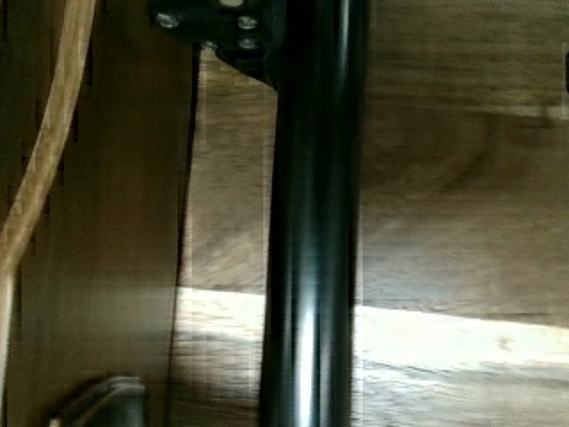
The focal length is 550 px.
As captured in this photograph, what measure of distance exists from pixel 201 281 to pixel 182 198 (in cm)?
3.0

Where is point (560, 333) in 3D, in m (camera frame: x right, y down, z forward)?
(0.094, 0.041, 0.182)

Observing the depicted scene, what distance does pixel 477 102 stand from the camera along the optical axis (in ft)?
0.632

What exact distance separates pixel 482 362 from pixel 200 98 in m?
0.137

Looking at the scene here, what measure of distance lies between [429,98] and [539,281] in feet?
0.246

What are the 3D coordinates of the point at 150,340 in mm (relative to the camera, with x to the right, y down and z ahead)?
(-41, 39, 174)

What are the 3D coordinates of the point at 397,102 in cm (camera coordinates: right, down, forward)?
(4.1, -4.0, 19.6)

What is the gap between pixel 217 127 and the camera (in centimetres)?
20.3

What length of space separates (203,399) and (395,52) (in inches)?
5.56

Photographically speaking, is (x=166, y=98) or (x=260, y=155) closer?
(x=166, y=98)

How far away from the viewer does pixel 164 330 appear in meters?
0.187

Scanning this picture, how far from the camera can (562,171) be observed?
0.187 metres

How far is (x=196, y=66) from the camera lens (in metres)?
0.207

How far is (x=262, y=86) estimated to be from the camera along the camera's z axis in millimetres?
203

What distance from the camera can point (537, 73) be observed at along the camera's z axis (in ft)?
0.626

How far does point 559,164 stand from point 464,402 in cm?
8.9

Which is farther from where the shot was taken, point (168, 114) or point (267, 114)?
point (267, 114)

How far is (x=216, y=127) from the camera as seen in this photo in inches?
8.00

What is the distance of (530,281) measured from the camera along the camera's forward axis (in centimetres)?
18.5

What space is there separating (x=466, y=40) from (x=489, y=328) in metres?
0.103
